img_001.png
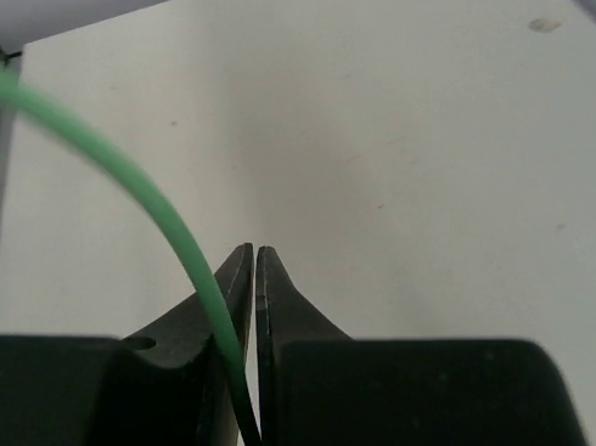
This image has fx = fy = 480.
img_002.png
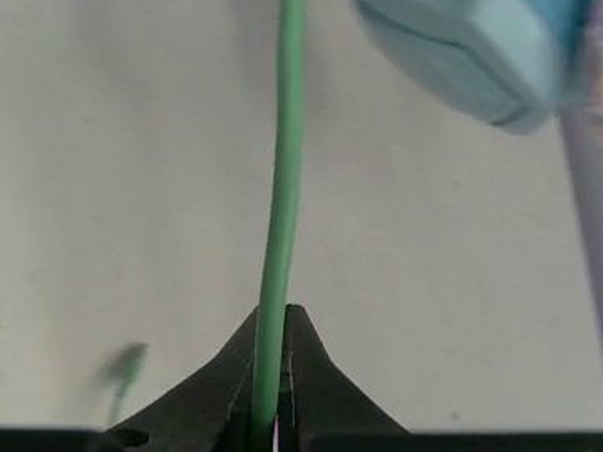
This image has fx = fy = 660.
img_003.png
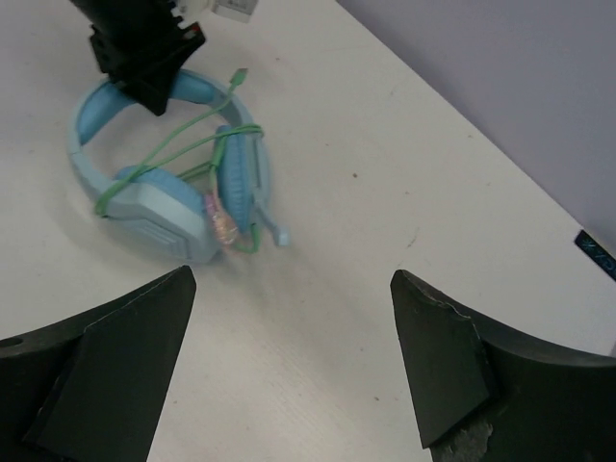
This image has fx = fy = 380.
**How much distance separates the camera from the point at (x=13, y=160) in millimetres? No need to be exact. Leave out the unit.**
405

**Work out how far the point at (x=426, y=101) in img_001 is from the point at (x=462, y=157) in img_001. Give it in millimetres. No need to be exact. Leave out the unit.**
82

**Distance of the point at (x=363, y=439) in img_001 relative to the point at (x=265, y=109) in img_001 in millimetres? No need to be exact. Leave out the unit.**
526

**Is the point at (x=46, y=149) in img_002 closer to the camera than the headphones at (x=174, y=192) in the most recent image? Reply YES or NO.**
NO

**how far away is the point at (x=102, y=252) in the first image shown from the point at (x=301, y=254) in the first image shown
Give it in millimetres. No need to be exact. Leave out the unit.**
201

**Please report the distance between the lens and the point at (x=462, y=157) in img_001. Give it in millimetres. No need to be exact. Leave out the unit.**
466

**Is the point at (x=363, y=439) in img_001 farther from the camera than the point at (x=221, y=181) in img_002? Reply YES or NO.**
NO

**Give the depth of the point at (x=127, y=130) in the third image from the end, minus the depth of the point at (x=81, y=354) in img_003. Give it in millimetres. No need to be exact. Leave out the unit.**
476

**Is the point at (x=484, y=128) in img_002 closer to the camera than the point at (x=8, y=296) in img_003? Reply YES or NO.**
NO

